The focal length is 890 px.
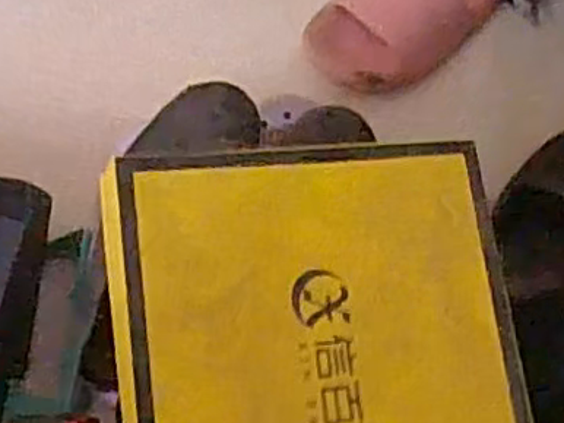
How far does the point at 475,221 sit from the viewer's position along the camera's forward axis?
0.570 m

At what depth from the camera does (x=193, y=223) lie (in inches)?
21.02

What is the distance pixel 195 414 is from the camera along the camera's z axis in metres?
0.521

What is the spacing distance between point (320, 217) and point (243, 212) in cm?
4.9

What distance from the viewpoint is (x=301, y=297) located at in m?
0.544

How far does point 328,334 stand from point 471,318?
92 mm

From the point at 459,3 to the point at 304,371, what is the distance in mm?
435

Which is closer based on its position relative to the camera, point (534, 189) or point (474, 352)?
point (474, 352)

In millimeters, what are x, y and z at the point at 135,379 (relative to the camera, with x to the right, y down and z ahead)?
(-84, 97, 520)

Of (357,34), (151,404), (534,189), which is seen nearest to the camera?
(151,404)

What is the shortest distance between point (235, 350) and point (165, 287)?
0.183 ft

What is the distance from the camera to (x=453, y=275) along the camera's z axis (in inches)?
22.03

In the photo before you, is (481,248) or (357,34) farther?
(357,34)

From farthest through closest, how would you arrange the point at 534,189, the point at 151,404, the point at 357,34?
the point at 357,34, the point at 534,189, the point at 151,404

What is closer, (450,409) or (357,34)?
(450,409)

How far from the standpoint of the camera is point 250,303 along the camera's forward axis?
537mm

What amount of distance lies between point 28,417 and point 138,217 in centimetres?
25.9

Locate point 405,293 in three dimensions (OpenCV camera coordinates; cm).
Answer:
(7.8, 5.2, 55.7)

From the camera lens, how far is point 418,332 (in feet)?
1.812

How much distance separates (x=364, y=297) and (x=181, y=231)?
0.120 metres

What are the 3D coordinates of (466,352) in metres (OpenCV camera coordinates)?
(0.116, 0.088, 0.551)

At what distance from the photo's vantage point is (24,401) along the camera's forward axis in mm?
701

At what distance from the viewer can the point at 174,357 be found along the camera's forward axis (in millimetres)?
525
